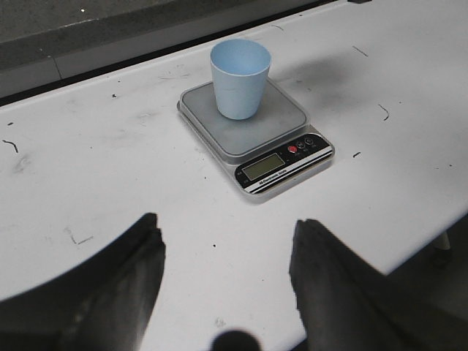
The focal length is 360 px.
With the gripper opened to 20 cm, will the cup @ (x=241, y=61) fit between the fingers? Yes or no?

Yes.

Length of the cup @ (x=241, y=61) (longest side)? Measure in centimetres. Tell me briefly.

Probably 10.1 cm.

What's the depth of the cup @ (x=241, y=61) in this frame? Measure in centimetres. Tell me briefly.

46.7 cm.

